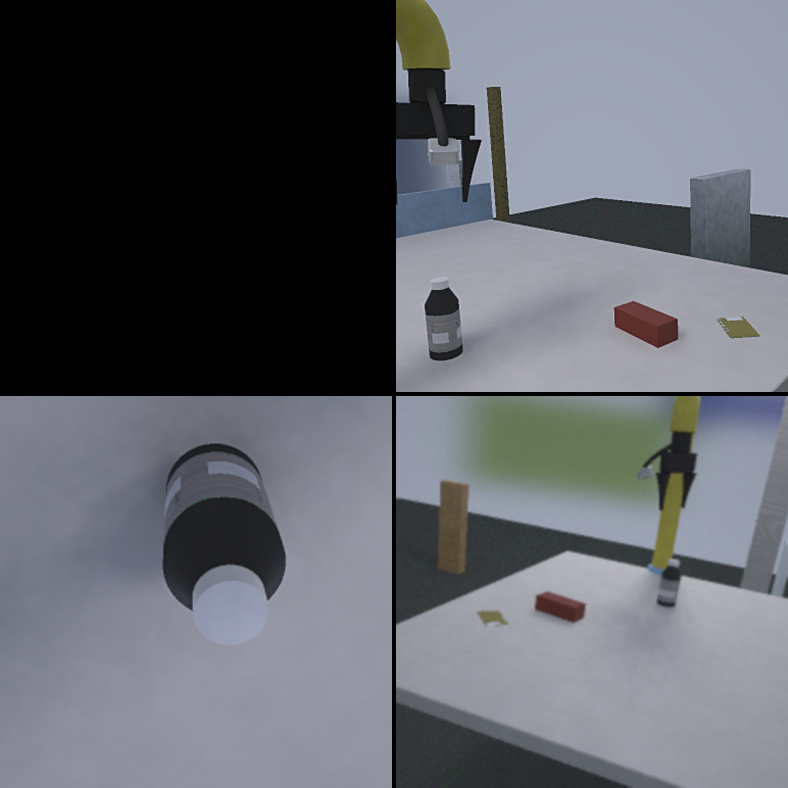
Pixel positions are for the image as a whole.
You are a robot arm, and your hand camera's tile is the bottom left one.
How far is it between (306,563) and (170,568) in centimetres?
13.7

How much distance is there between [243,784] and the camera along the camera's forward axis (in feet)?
1.588

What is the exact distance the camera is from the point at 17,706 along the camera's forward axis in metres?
0.438

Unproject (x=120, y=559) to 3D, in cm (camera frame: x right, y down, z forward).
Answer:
(-4.6, -2.0, 38.2)

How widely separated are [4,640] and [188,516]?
193 millimetres

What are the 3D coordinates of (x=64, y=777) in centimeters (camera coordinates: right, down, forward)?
(-9.8, 13.9, 47.4)

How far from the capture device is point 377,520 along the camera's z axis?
372 mm

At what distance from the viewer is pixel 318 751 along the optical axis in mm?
468

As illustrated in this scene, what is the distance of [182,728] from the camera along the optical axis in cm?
45.2

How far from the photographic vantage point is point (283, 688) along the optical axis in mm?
436

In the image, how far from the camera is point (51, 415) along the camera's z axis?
33.7 centimetres

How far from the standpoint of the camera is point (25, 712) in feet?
1.446

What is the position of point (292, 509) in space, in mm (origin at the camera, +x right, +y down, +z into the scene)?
(57, -49, 367)

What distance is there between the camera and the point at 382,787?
0.491 metres
